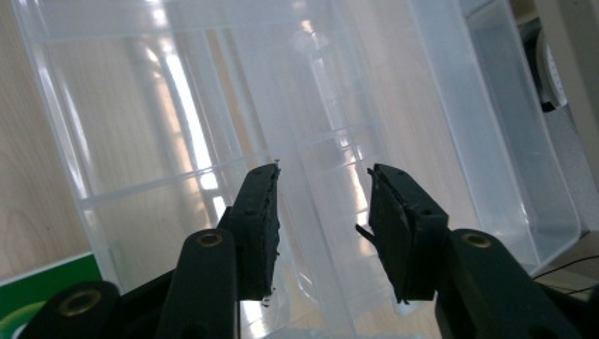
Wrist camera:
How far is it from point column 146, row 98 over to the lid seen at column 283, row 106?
13.2 cm

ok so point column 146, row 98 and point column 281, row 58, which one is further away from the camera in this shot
point column 281, row 58

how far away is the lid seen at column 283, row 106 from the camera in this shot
32.9 cm

